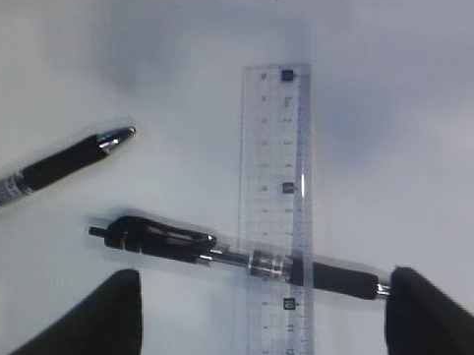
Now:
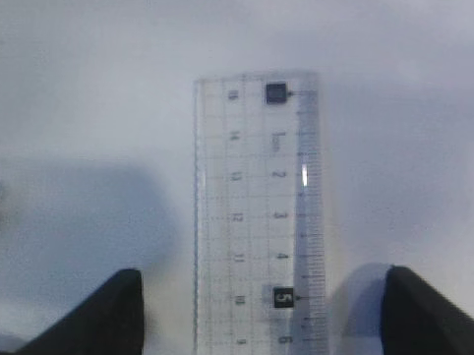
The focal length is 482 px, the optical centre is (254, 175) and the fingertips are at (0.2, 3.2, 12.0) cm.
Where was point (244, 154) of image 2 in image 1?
[268, 109]
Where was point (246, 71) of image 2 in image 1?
[271, 62]
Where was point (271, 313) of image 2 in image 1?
[281, 196]
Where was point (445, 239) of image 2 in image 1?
[375, 160]
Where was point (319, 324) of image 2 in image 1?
[307, 202]
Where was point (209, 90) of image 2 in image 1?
[251, 73]
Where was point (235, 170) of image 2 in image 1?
[264, 117]
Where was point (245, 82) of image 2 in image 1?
[270, 68]
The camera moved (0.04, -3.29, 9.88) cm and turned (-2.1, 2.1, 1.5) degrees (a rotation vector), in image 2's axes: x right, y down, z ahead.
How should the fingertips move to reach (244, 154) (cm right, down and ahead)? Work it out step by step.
In image 1: (268, 109)
Lens distortion: small
With the camera's turn undone = (268, 109) rotated by (2.1, -2.1, -1.5) degrees = (248, 91)
Shift in y = 91 - 154 = -63 px
Pixels from centre = 91 - 175 = -84 px
Depth = (focal length * move down - pixels from centre * move ahead) / shift = (482 * (-3.29) - (-84) * 9.88) / (-63) = (-1585.78 - (-829.92)) / (-63) = -755.86 / (-63) = 12.0 cm
Right of the camera = (x - centre x) * depth / focal length = (244 - 254) * 12.0 / 482 = -0.2 cm
Down from the camera = (y - centre y) * depth / focal length = (154 - 175) * 12.0 / 482 = -0.5 cm
Offset = (right, down, depth) - fingertips = (-0.2, -0.5, 12.0) - (0.2, 3.2, 12.0) = (-0.4, -3.7, 0.0) cm
Would the fingertips close on that exact spot? no
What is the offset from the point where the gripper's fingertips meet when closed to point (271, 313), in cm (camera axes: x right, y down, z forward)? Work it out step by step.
In image 1: (281, 196)
Lens distortion: small
With the camera's turn undone = (281, 196) rotated by (2.1, -2.1, -1.5) degrees = (264, 178)
Shift in y = 178 - 313 = -135 px
Pixels from centre = 178 - 175 = 3 px
Depth = (focal length * move down - pixels from centre * move ahead) / shift = (482 * (-3.29) - 3 * 9.88) / (-135) = (-1585.78 - 29.64) / (-135) = -1615.42 / (-135) = 12.0 cm
Right of the camera = (x - centre x) * depth / focal length = (271 - 254) * 12.0 / 482 = 0.4 cm
Down from the camera = (y - centre y) * depth / focal length = (313 - 175) * 12.0 / 482 = 3.4 cm
Offset = (right, down, depth) - fingertips = (0.4, 3.4, 12.0) - (0.2, 3.2, 12.0) = (0.2, 0.2, 0.0) cm
Would the fingertips close on that exact spot? yes
